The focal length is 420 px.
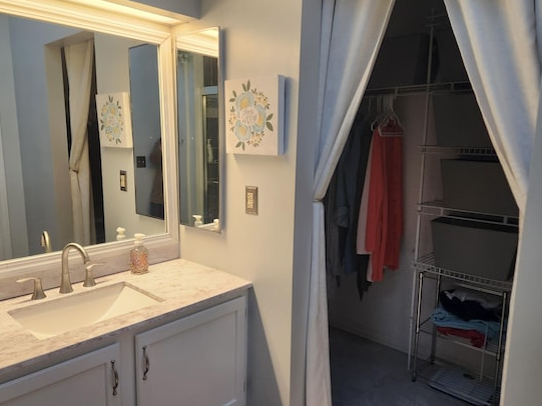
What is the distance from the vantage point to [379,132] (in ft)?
8.69

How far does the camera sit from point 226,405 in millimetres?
2009

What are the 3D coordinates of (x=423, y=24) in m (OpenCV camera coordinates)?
(1.00, -1.17, 2.81)

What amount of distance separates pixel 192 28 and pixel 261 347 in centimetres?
163

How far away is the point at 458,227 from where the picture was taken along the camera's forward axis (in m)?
2.37

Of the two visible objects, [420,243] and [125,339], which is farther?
[420,243]

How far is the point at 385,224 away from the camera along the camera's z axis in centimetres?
270

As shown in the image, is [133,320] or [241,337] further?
[241,337]

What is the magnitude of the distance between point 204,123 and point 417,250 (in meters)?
1.62

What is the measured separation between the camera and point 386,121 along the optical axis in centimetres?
271

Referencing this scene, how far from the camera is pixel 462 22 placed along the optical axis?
1.52 meters

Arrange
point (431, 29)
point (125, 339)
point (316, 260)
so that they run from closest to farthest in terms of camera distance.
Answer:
point (125, 339), point (316, 260), point (431, 29)

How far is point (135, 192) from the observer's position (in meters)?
2.25

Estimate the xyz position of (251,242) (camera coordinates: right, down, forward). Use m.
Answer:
(-0.09, 0.19, 2.02)

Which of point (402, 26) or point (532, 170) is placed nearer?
point (532, 170)

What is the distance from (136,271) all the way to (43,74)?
3.32 ft

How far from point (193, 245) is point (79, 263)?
596 millimetres

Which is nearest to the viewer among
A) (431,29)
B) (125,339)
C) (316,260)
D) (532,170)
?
(532,170)

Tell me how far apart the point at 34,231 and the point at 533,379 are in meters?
1.96

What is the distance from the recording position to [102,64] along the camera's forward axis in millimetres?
2058

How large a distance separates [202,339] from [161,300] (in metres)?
0.25

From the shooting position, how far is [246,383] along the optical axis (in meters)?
2.13

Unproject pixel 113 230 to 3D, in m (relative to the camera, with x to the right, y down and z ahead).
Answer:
(-0.81, 0.14, 2.16)
